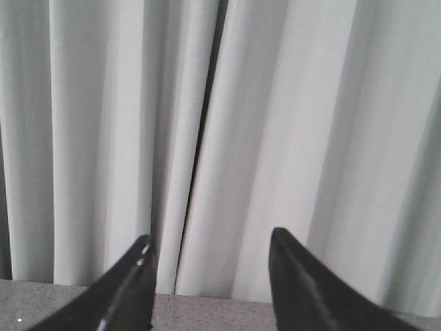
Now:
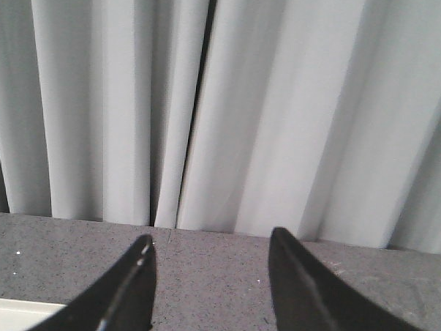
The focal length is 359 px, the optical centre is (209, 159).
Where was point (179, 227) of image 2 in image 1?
[178, 293]
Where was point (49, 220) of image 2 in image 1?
[50, 287]
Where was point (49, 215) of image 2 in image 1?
[51, 282]
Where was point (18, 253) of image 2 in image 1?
[19, 320]
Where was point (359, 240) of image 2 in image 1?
hidden
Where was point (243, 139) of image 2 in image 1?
[239, 204]
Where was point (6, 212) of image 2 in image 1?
[10, 278]
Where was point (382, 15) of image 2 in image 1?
[356, 96]
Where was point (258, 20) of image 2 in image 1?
[248, 100]
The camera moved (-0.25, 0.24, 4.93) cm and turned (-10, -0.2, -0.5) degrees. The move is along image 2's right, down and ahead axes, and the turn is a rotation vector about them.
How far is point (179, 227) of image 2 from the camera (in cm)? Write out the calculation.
In image 1: (178, 293)
Lens distortion: small
Without the rotation = (178, 293) rotated by (10, 0.2, 0.5) degrees = (180, 225)
Disparity in y = 225 - 227 = -2 px, too small to triangulate
Depth: about 70.1 cm
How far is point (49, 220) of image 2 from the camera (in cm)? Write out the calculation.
In image 1: (50, 287)
Lens distortion: small
Without the rotation = (50, 287) rotated by (10, 0.2, 0.5) degrees = (58, 218)
Disparity in x = 58 - 49 = 9 px, too small to triangulate
Depth: about 68.4 cm
